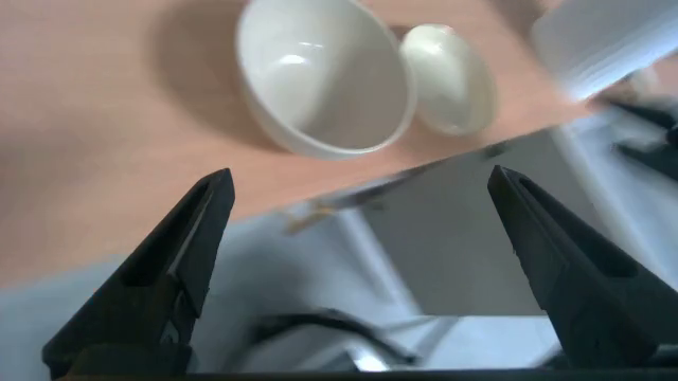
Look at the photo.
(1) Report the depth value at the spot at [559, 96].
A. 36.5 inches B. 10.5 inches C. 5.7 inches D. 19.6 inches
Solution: D.
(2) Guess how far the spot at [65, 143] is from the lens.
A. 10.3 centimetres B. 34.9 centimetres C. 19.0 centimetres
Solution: C.
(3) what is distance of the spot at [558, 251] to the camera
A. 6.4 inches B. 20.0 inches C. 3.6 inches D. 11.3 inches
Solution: C.
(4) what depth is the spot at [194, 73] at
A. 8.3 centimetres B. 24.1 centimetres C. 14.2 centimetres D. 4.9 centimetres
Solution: B.
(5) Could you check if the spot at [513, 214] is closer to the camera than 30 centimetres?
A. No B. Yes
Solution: B.
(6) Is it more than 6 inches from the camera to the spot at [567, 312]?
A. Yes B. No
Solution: B.
